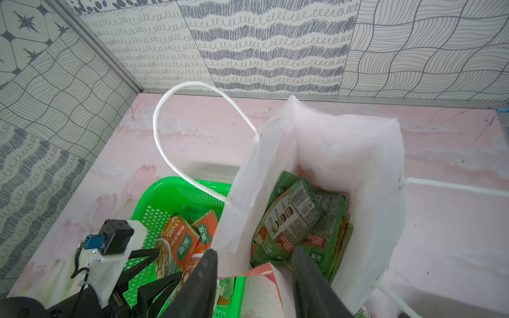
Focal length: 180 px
Along the gripper's pointing direction, would the bag at [345, 150] lie beyond a 30 cm advance? Answer: no
how far r the fingers from the green basket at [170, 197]
In centimetres, please. Digits only. Answer: 39.2
For alignment with the packet at [177, 241], what lateral step should the arm take (centimetres)? Digits only. Use signs: + is left. Answer: +15.7
If the gripper were to line up with the bag at [345, 150], would it shift left or right? Answer: right
What forward distance along the gripper's axis separates the fingertips from the packet at [177, 241] (centimetres)? Digits only. Answer: 19.3
